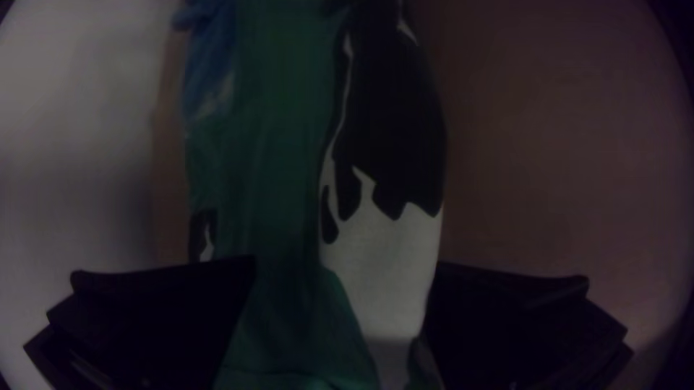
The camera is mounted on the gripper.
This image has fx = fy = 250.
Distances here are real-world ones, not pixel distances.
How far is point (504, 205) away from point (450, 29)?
Around 0.086 m

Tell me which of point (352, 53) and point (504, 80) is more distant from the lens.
Point (352, 53)

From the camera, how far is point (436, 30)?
Around 0.093 m

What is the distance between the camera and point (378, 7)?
Around 0.093 m

